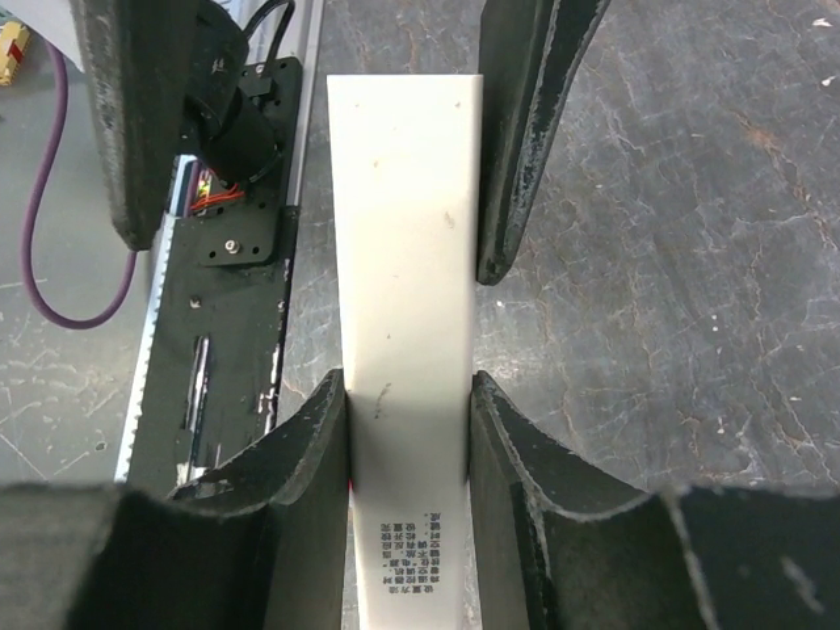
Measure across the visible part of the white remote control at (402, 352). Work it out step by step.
Real size ~ 2.8 cm
Edge pixels: (341, 352), (471, 352)
Apparent size = 471 - 341 = 130 px
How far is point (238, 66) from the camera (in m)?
0.39
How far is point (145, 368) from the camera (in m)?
0.45
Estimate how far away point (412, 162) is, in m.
0.11
